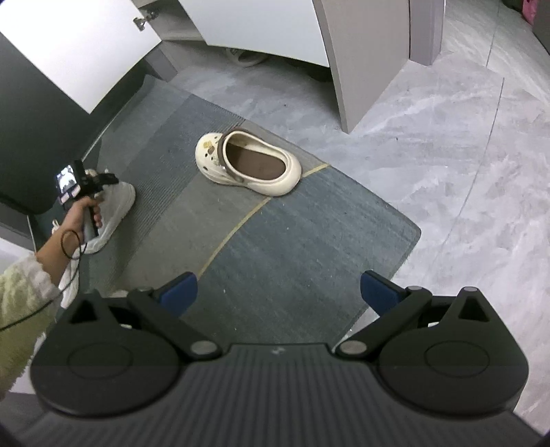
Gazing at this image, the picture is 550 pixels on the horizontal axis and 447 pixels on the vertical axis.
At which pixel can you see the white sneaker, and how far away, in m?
(118, 203), 0.619 m

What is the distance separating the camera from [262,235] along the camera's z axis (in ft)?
1.627

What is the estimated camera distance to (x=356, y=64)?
39.9 cm

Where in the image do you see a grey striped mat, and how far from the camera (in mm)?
[309,240], 464 mm

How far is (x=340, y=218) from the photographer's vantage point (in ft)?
1.510

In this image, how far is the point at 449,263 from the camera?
0.373m

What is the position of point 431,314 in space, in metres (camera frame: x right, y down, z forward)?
(0.056, 0.036, 0.077)

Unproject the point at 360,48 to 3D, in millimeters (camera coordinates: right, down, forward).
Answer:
(148, -305, 376)

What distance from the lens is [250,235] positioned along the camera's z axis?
50.5cm

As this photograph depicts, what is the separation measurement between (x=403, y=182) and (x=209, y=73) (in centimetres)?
74.7

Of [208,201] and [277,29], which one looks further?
[208,201]

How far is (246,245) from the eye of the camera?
1.638 ft

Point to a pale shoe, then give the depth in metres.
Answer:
(245,58), 0.727 metres

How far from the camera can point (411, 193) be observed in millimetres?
438

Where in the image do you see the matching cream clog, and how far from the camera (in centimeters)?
(247, 165), 50.9 centimeters

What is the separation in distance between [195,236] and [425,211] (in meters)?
0.474

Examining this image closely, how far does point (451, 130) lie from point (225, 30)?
54.8 centimetres

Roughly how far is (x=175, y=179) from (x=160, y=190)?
0.186 feet

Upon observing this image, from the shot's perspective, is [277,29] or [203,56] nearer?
[277,29]

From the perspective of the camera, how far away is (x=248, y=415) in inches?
1.43

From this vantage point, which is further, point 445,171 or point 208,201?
point 208,201
